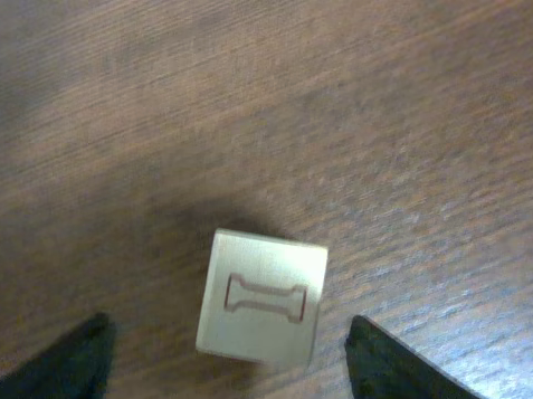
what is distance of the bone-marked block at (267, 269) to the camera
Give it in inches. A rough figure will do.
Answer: Looks like 4 in.
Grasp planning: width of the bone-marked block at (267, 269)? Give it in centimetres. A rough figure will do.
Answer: Close to 3 cm.
